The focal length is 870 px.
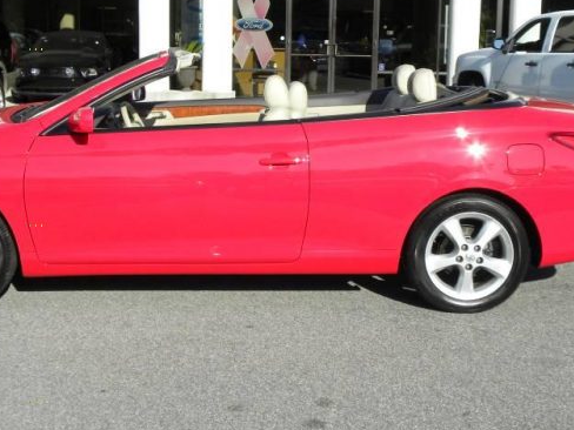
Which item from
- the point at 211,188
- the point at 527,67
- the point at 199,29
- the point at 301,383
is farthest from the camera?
the point at 199,29

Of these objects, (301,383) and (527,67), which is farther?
(527,67)

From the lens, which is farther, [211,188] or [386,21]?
[386,21]

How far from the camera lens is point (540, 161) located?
16.4 ft

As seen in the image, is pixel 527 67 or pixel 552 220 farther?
pixel 527 67

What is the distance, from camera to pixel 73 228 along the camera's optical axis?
4.84m

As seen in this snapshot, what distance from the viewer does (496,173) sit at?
16.2 ft

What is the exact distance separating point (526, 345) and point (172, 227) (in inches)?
79.0

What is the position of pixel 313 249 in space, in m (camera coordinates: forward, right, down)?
(4.97, 0.15, 0.20)

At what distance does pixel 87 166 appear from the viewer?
4.81 metres

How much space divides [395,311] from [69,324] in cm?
186

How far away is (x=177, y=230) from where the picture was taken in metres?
4.87

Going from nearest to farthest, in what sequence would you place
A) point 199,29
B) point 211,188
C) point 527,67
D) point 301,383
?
point 301,383 → point 211,188 → point 527,67 → point 199,29

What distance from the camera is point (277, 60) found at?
18760mm

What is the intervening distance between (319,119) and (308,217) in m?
0.62

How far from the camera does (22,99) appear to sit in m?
15.4

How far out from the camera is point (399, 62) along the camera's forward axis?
19.6m

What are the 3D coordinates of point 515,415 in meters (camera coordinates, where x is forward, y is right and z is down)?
(3.80, 0.98, 0.86)

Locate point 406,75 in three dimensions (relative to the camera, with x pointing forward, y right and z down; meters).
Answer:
(6.04, 0.83, -0.98)

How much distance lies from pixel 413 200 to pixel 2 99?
10.5 m

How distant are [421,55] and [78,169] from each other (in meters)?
16.0

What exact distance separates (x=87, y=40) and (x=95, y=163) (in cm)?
1234

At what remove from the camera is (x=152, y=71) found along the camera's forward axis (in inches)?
202
